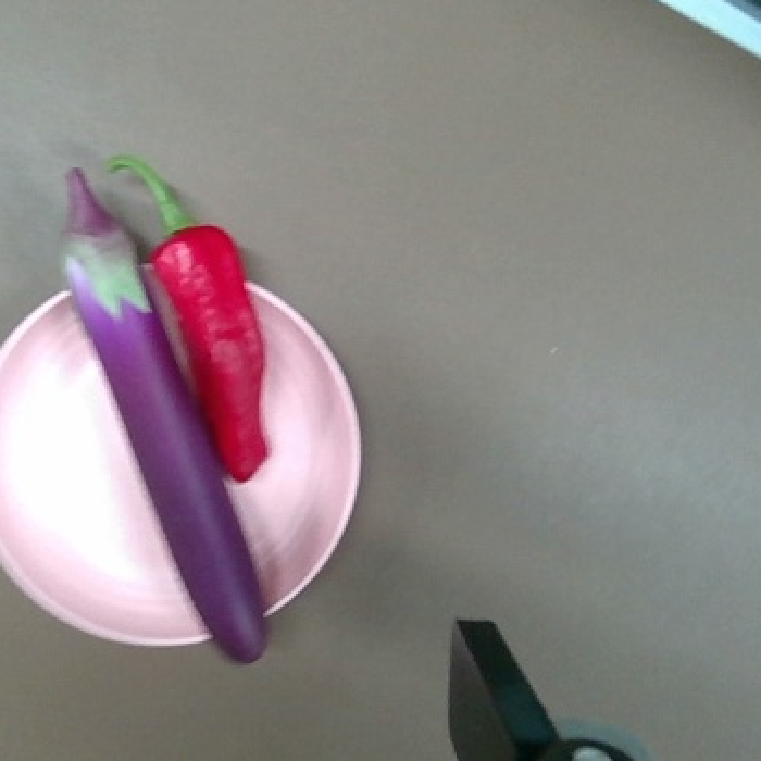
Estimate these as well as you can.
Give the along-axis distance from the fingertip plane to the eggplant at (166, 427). 24 cm.
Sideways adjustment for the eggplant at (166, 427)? Left by 3 cm.
